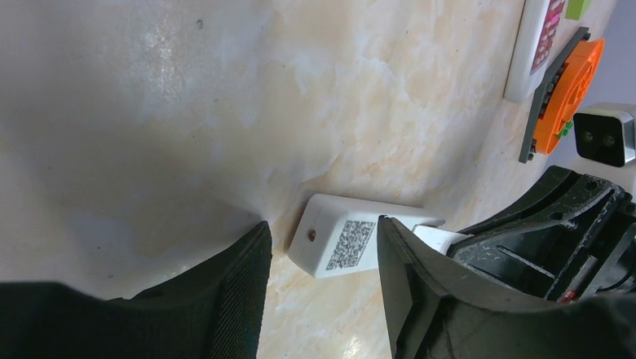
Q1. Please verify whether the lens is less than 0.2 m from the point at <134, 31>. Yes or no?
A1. Yes

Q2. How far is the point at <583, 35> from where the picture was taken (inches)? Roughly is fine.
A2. Somewhere near 16 in.

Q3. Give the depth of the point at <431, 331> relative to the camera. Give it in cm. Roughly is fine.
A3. Its depth is about 8 cm.

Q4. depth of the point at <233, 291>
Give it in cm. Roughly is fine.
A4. I'd say 9 cm.

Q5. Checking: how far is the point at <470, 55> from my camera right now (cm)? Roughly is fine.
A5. I'd say 23 cm.

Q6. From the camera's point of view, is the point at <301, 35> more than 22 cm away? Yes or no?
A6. No

